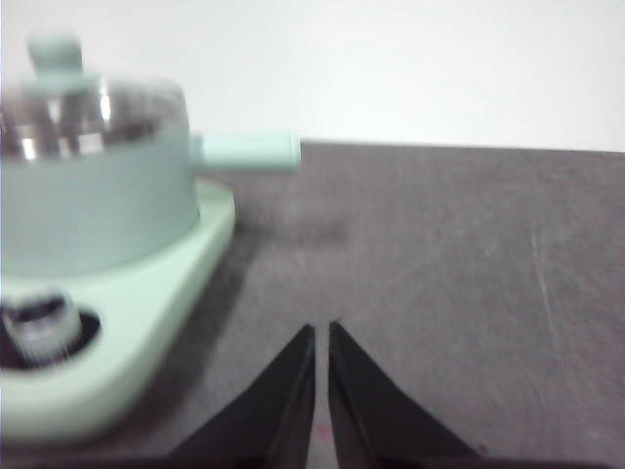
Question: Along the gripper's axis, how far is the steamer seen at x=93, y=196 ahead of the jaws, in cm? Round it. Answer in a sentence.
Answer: Along the gripper's pointing direction, the steamer seen at x=93, y=196 lies ahead of the fingertips by 15 cm.

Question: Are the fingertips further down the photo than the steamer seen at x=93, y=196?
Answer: Yes.

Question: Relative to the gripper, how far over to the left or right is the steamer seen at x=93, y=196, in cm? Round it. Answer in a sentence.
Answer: The side-to-side move that centers the gripper on the steamer seen at x=93, y=196 is 14 cm left.

